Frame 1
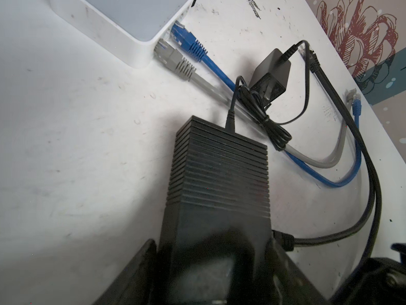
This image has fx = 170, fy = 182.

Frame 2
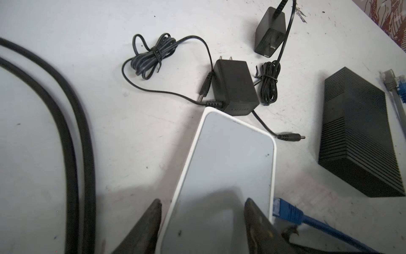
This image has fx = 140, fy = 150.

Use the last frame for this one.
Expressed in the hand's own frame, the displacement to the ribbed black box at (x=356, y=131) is 16.5 cm right, 1.3 cm up and 6.8 cm forward.
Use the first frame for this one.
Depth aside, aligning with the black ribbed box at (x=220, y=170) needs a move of 0.8 cm right and 2.8 cm up.
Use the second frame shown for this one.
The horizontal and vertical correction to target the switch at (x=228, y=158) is 2.1 cm right and 1.8 cm up.
